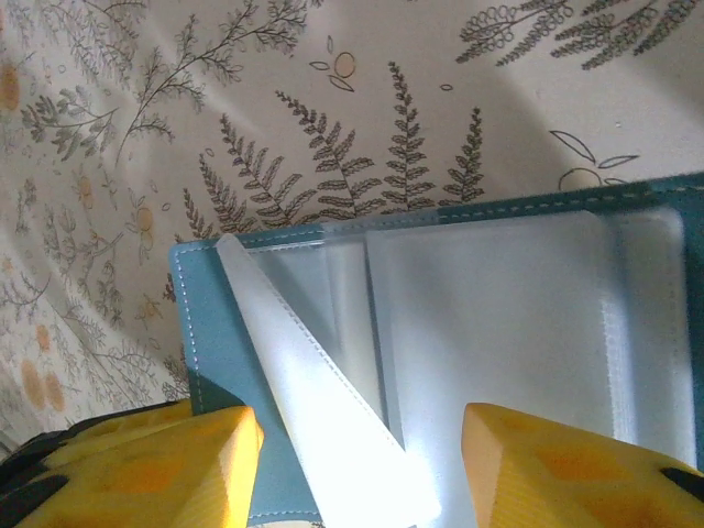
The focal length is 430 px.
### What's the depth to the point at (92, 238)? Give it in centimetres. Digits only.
23

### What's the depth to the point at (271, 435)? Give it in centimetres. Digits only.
14

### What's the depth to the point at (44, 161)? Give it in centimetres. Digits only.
25

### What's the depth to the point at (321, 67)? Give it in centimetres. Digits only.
13

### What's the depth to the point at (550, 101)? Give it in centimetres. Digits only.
10

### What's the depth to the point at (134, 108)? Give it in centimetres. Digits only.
19

